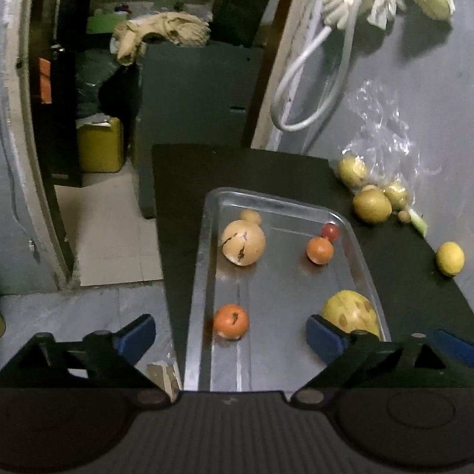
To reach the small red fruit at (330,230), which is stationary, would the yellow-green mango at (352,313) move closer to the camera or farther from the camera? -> farther
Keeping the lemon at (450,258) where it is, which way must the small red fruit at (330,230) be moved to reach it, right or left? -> right
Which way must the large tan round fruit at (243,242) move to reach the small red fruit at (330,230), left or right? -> right
